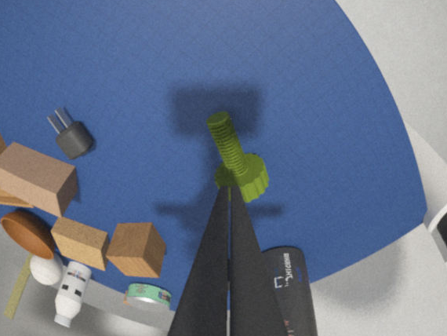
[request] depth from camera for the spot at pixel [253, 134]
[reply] 16.7 cm
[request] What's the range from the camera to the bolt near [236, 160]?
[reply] 15.1 cm
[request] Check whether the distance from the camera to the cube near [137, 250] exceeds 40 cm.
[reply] No
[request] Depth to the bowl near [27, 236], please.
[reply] 27.2 cm
